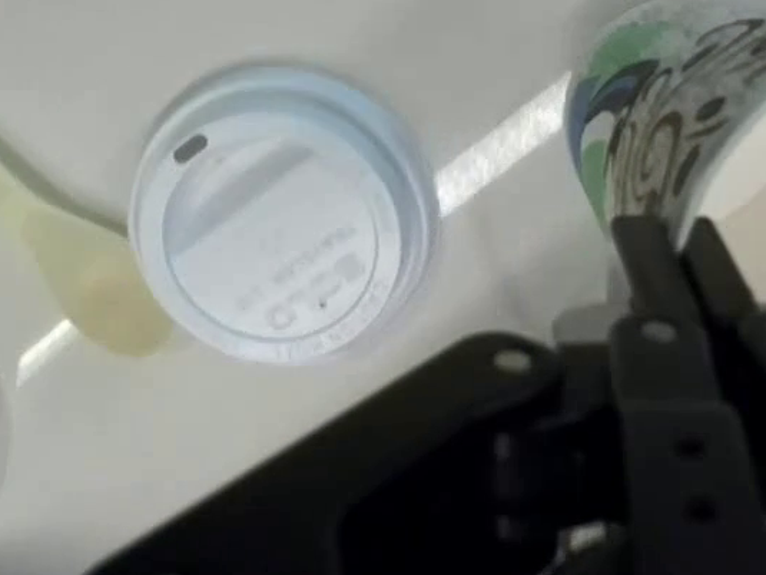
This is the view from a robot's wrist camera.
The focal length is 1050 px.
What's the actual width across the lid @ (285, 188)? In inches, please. 3.5
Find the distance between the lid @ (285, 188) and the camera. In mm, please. 299
